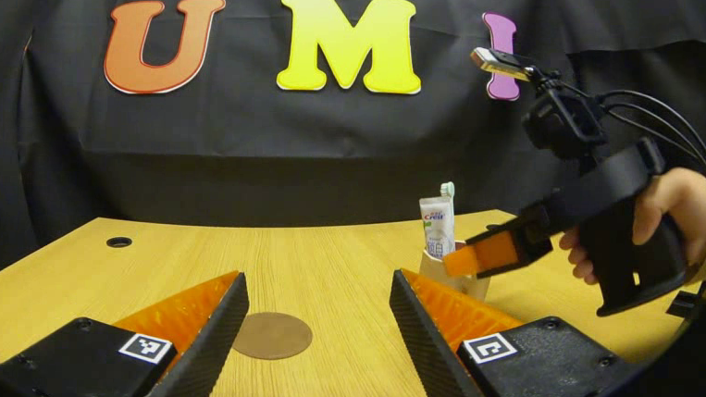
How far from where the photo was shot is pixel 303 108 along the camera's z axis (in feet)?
1.912

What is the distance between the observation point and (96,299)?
0.779 feet

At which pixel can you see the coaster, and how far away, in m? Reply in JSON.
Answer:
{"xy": [271, 335], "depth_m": 0.268}

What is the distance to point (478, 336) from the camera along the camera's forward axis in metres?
0.092

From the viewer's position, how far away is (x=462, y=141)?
2.362ft

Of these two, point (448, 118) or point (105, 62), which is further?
point (448, 118)

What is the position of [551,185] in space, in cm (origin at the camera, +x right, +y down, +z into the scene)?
(60.2, -1.8, 75.5)

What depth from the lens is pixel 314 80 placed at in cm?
57.6

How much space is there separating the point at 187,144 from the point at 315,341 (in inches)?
19.04

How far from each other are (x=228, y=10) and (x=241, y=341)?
0.683 metres

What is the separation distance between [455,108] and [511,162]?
0.255 m

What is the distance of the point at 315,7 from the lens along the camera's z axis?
52.8cm

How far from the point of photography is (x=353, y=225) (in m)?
0.666

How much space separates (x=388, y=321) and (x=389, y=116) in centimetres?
49.9

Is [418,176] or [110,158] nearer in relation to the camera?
[110,158]

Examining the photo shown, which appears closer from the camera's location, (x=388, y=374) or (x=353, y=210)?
(x=388, y=374)

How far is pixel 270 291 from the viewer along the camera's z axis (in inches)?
14.22

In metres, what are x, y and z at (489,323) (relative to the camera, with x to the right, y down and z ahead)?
(0.054, 0.058, 0.100)
